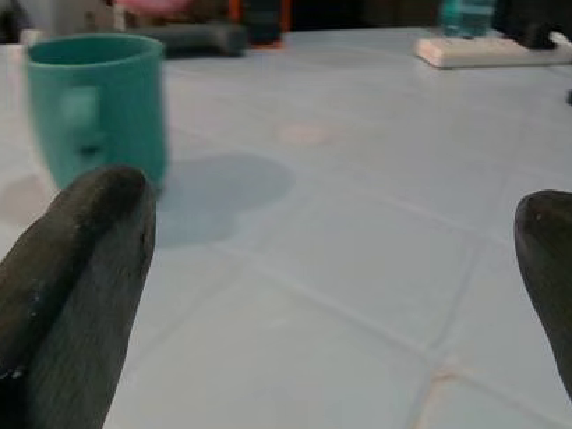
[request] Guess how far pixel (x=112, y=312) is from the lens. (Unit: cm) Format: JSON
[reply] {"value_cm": 8.0}
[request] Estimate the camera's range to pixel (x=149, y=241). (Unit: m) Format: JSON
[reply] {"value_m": 0.102}
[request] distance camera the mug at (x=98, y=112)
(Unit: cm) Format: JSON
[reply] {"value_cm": 29.0}
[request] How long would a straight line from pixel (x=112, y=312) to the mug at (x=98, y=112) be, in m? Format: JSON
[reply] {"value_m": 0.232}
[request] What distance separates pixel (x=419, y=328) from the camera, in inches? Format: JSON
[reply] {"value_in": 10.4}
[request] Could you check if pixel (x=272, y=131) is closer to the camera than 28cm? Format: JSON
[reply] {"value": false}
